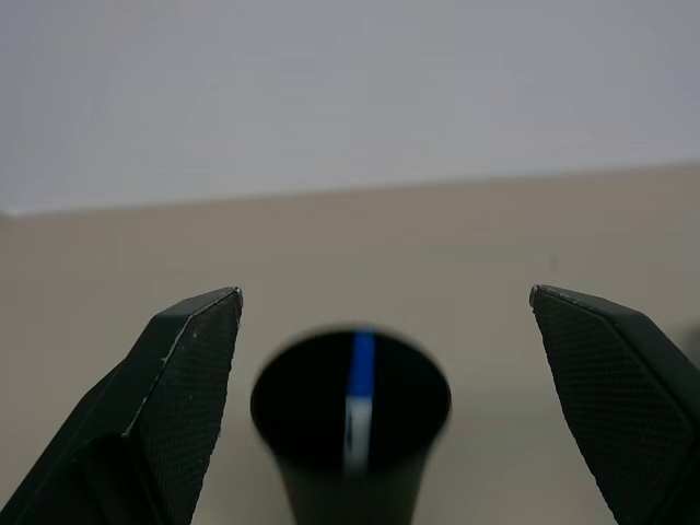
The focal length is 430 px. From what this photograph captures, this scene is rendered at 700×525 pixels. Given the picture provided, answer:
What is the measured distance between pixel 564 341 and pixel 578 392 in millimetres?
10

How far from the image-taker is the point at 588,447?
0.264 feet

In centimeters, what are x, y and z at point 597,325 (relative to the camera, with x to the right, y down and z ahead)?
(4.4, 1.1, 7.6)

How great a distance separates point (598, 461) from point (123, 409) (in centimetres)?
8.0

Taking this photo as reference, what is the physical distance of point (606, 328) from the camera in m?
0.073

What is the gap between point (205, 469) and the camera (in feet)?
0.264

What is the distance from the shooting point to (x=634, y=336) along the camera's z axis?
7.0 cm

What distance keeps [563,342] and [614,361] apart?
1.8cm

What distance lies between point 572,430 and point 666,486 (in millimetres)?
27

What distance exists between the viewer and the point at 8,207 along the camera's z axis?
53.9 centimetres

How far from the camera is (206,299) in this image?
0.092m

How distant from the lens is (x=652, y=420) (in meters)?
0.063

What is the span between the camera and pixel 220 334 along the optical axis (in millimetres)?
89

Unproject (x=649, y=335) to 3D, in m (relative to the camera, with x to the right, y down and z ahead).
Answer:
(0.050, 0.012, 0.070)

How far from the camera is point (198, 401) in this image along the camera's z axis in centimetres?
7.5

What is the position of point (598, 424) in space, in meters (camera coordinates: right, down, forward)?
(0.045, 0.029, 0.076)

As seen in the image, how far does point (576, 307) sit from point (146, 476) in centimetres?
8.0
